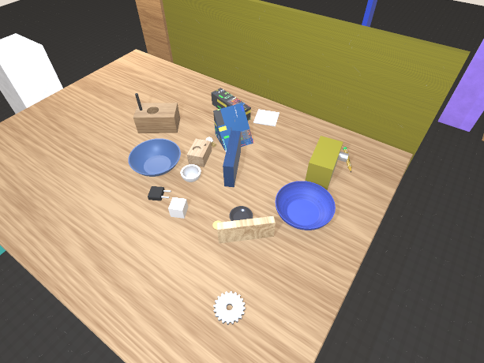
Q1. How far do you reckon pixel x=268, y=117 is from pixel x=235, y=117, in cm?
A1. approx. 13.3 cm

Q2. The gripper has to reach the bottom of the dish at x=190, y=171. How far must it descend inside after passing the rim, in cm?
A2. approx. 1.9 cm

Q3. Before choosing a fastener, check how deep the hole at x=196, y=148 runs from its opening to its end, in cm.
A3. approx. 0.7 cm

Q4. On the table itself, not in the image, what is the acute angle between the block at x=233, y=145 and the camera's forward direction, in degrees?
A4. approx. 8 degrees

